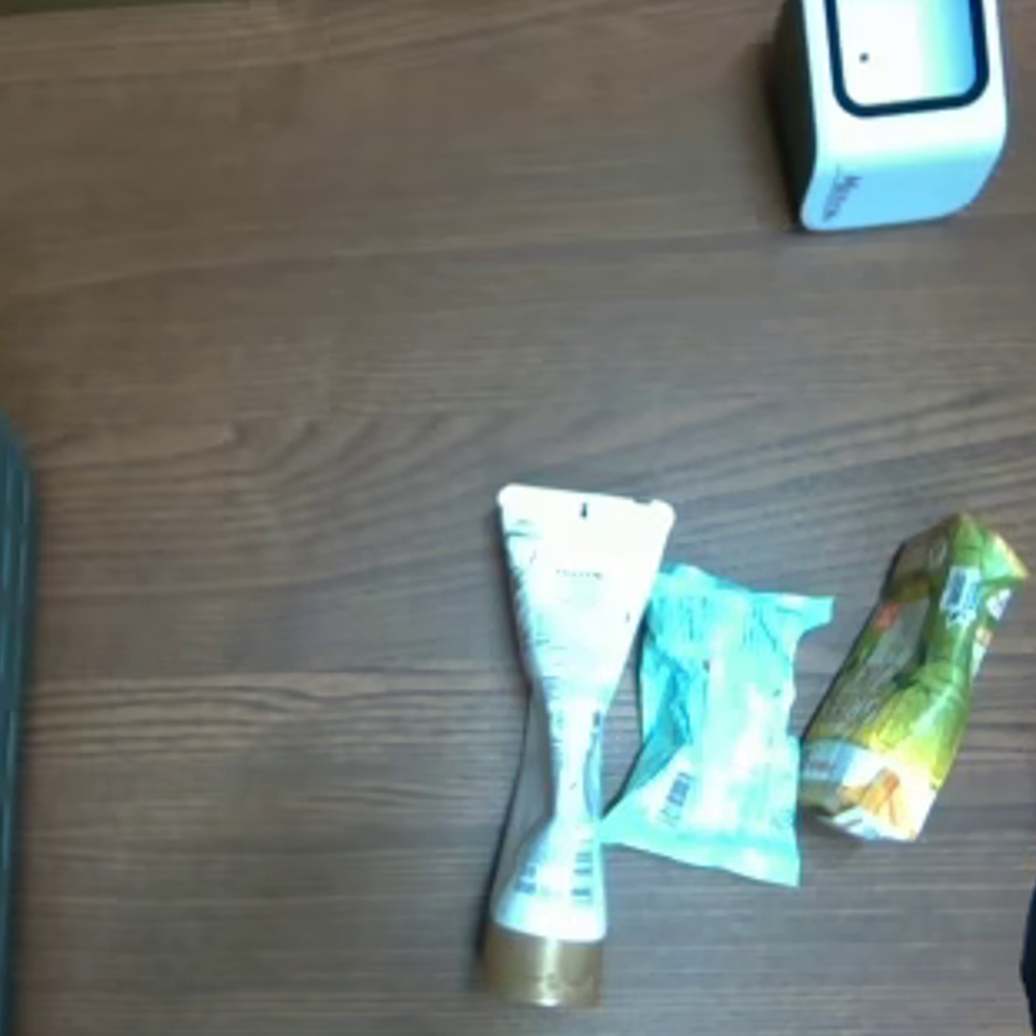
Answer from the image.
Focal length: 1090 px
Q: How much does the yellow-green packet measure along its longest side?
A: 0.135 m
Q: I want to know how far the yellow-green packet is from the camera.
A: 0.423 m
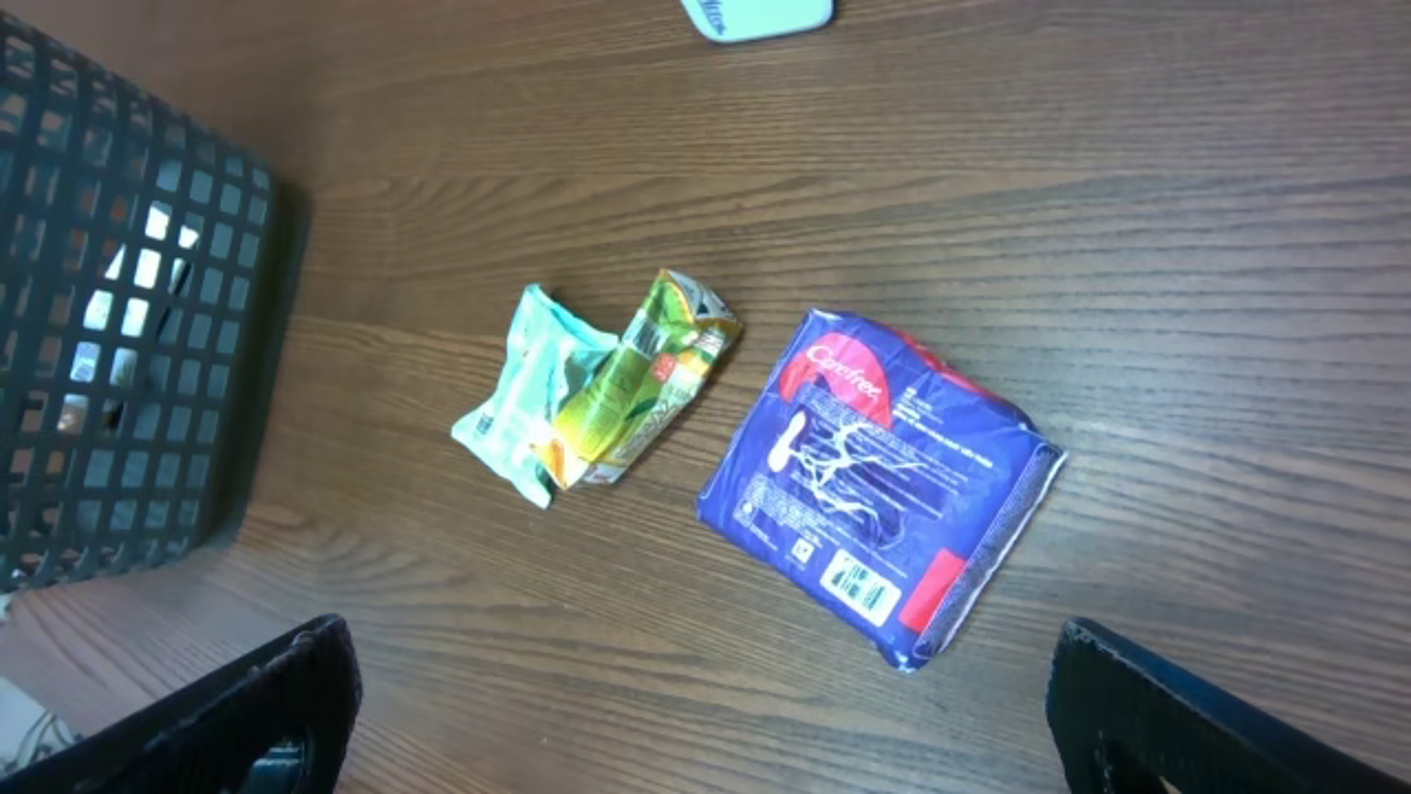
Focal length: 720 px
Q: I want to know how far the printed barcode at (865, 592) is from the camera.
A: 0.314 m
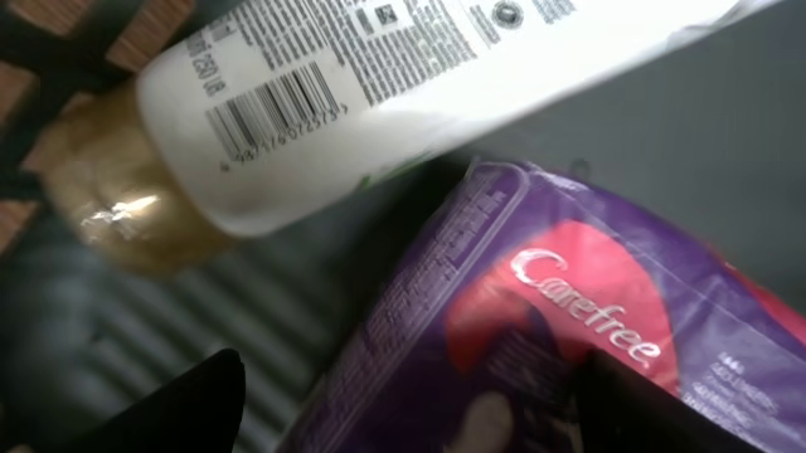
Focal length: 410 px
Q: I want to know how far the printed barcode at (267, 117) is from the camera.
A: 0.088 m
